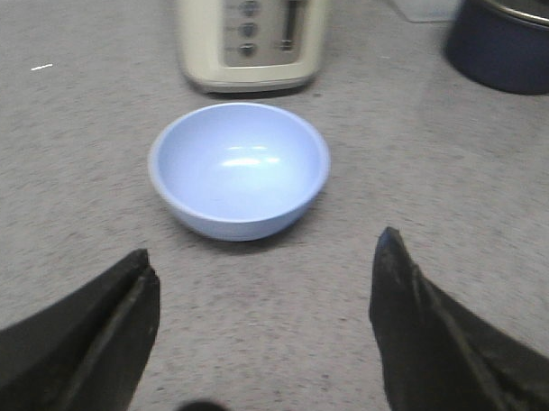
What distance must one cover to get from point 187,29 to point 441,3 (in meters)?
0.374

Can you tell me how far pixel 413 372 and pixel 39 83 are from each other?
20.01 inches

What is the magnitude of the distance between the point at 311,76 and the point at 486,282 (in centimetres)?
27.2

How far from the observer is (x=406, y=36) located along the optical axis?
590 millimetres

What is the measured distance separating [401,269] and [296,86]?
407 millimetres

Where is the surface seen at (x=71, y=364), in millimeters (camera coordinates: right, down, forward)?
(-33, 26, 74)

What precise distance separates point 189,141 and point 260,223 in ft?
0.382

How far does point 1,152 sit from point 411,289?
16.62 inches

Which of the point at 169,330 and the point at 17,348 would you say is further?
the point at 169,330

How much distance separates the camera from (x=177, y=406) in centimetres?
27.1

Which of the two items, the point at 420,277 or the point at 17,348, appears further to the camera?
the point at 420,277

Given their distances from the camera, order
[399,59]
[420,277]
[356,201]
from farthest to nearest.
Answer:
1. [399,59]
2. [356,201]
3. [420,277]

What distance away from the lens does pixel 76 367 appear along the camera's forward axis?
0.076m

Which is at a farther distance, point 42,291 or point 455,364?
point 42,291

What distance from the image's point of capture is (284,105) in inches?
18.69

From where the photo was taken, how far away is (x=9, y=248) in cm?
33.8

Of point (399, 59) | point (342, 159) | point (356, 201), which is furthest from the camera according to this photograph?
point (399, 59)

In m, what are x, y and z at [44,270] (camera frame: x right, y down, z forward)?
(-0.167, 0.047, 0.327)

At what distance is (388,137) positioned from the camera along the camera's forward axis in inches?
17.60

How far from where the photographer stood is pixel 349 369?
29.0 centimetres

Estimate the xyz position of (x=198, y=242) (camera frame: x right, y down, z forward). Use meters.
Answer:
(-0.060, 0.029, 0.350)

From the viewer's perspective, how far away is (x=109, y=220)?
0.360 metres

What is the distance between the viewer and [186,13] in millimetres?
417
